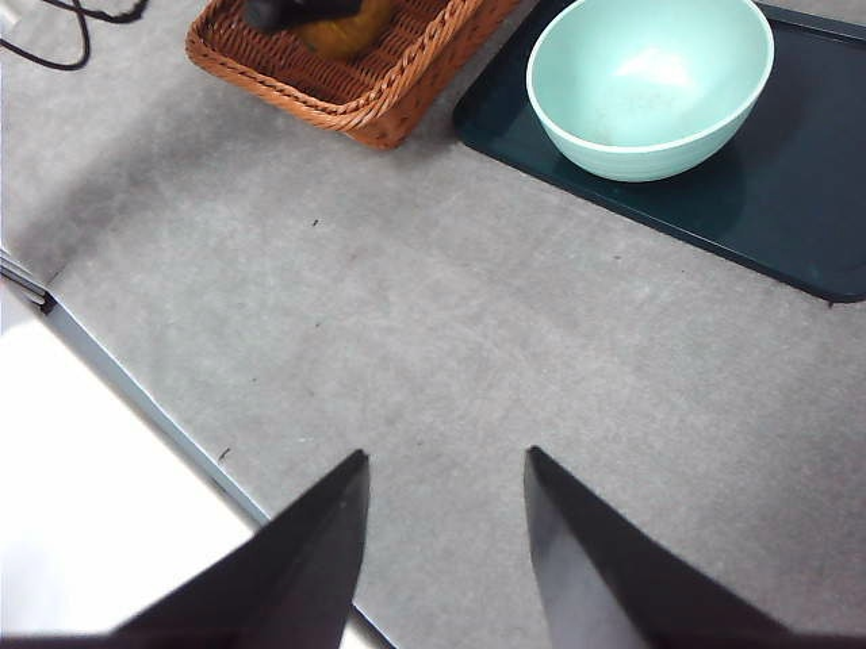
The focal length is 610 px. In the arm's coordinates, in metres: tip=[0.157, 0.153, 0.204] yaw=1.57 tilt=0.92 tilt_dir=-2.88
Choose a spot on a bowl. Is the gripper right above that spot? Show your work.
Bowl: pixel (642, 87)
Going straight down, the gripper lands at: (573, 576)
Gap right in the picture ≈ 0.070 m
Gap up in the picture ≈ 0.268 m
Picture right, in the arm's axes = (cos(yaw), sin(yaw)) = (cos(1.57), sin(1.57)) = (0.001, 1.000)
Picture up, in the arm's axes = (-sin(yaw), cos(yaw)) = (-1.000, 0.001)
Move = gap right × picture right + gap up × picture up = 0.070 × (0.001, 1.000) + 0.268 × (-1.000, 0.001) = (-0.268, 0.070) m
New position = tip + move = (0.157, 0.153) + (-0.268, 0.070) = (-0.111, 0.223) m
Distance to move = √((-0.268)² + 0.070²) = 0.277 m
Lined up (within 0.02 m)? 0.277 ≥ 0.02, so no
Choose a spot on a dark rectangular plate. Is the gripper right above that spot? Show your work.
Dark rectangular plate: pixel (774, 203)
Going straight down, the gripper lands at: (573, 576)
Gap right in the picture ≈ 0.122 m
Gap up in the picture ≈ 0.177 m
Picture right, in the arm's axes = (cos(yaw), sin(yaw)) = (cos(1.57), sin(1.57)) = (0.001, 1.000)
Picture up, in the arm's axes = (-sin(yaw), cos(yaw)) = (-1.000, 0.001)
Move = gap right × picture right + gap up × picture up = 0.122 × (0.001, 1.000) + 0.177 × (-1.000, 0.001) = (-0.177, 0.122) m
New position = tip + move = (0.157, 0.153) + (-0.177, 0.122) = (-0.020, 0.275) m
Distance to move = √((-0.177)² + 0.122²) = 0.215 m
Lined up (within 0.02 m)? 0.215 ≥ 0.02, so no
